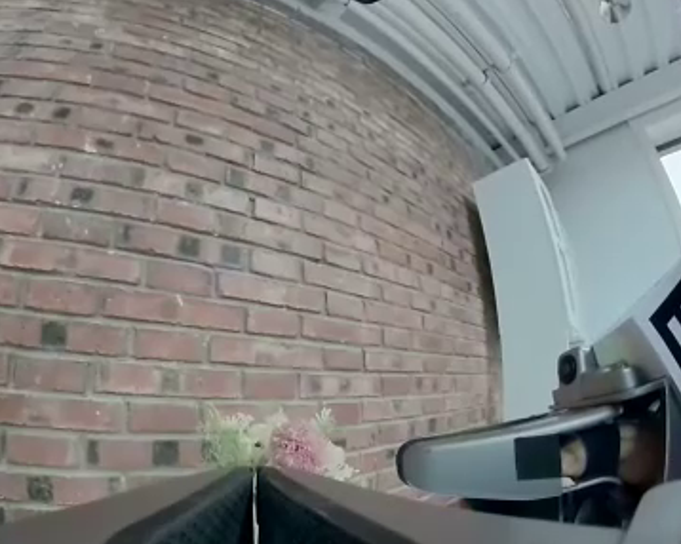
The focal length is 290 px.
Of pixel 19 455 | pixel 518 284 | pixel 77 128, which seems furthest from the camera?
pixel 518 284

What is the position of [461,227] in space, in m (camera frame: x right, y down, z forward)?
(0.544, -0.207, 1.338)

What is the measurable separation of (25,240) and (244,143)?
49.6 centimetres

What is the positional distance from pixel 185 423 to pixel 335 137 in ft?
2.840

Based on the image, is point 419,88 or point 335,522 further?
point 419,88

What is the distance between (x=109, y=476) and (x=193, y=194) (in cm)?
51.8

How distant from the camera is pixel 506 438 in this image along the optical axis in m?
0.109

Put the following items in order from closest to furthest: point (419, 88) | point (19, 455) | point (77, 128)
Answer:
point (19, 455)
point (77, 128)
point (419, 88)

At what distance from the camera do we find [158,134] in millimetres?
496

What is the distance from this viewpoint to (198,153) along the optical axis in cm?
54.5

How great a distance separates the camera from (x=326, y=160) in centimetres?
81.3

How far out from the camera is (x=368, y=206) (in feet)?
2.865

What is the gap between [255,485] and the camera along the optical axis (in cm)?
8.5

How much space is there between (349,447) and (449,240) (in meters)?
0.910

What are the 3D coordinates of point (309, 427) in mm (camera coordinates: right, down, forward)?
(-28, 172, 292)

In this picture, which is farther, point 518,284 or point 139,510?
point 518,284

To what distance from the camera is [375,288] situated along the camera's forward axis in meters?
0.782

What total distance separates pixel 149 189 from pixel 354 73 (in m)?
1.088

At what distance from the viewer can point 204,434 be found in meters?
0.381

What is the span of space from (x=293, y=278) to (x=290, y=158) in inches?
12.67

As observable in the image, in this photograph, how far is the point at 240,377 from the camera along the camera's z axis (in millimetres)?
457

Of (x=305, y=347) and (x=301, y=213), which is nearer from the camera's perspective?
(x=305, y=347)

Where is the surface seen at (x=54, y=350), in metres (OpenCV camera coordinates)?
(-0.400, 0.097, 0.267)
